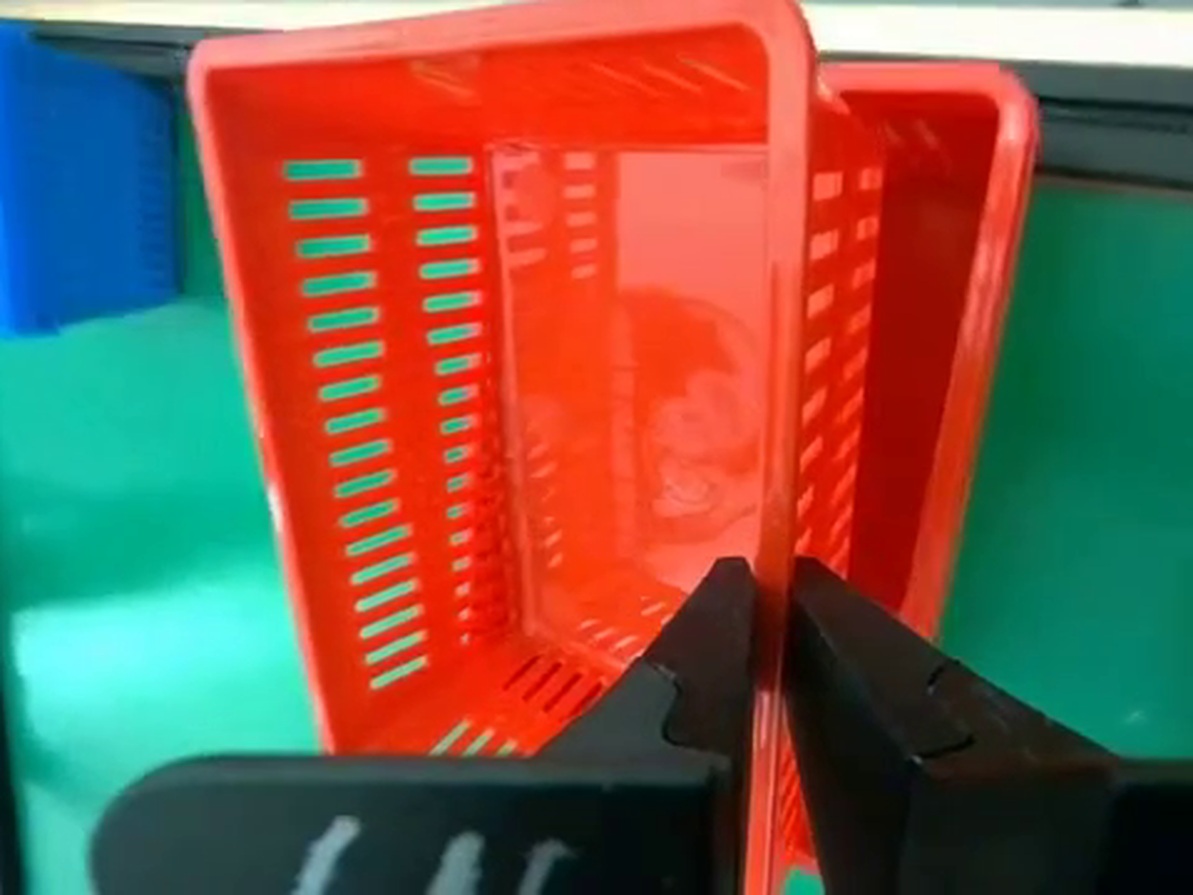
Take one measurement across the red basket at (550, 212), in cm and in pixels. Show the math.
True span ~ 13.3 cm
Opposite edges: (239, 336), (964, 486)
Apparent span = sqrt((964 - 239)**2 + (486 - 336)**2) = 740 px
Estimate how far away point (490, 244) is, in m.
0.185
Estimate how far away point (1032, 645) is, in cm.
19.5
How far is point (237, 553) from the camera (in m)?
0.383
